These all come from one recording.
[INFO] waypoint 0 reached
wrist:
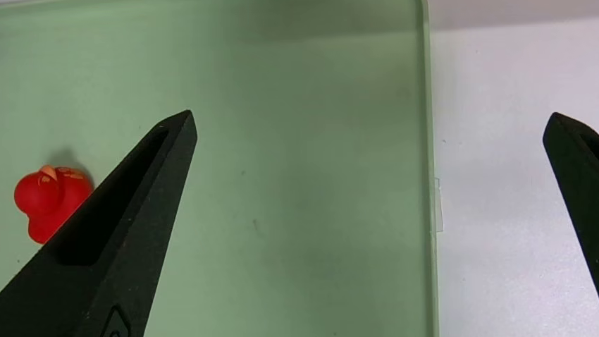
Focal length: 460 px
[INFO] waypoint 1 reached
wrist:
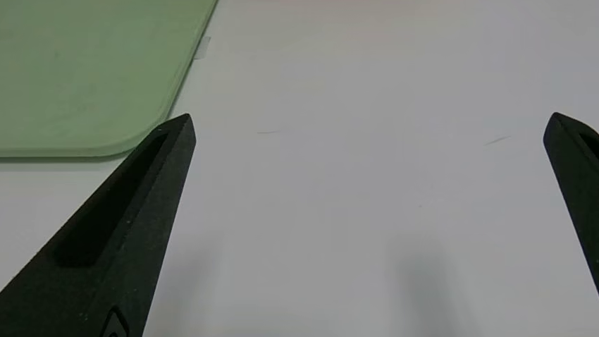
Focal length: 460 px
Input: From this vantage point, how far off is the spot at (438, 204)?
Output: 22.2 centimetres
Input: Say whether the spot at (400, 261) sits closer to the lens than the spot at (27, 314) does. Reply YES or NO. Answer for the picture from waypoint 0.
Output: NO
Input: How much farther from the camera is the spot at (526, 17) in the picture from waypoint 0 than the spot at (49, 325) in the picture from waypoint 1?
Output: 18.0 centimetres
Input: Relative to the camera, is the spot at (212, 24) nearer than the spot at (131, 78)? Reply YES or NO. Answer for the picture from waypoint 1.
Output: NO
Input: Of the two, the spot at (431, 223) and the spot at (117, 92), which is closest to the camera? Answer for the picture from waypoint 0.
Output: the spot at (431, 223)
